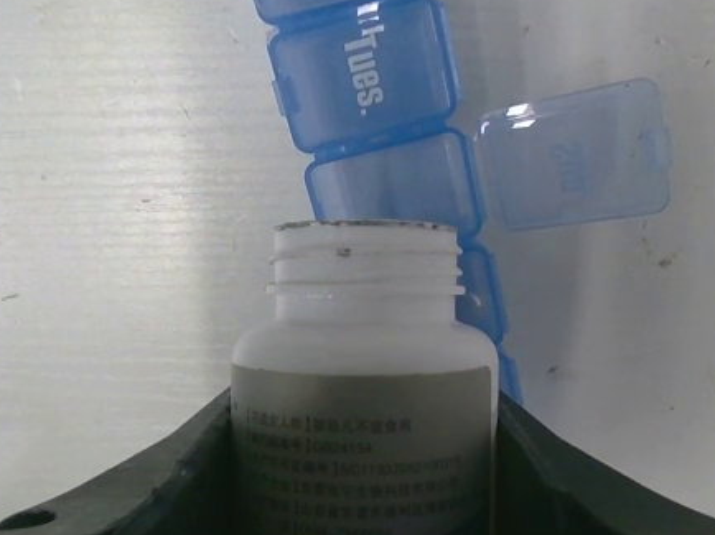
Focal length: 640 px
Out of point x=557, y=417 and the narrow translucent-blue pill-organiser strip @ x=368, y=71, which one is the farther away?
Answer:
Point x=557, y=417
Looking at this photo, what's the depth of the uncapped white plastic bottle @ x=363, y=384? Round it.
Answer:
About 10 cm
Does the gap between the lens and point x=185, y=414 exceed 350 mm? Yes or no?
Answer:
No
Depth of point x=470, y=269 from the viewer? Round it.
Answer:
About 16 cm
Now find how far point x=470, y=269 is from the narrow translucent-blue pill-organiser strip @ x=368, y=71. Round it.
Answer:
About 5 cm
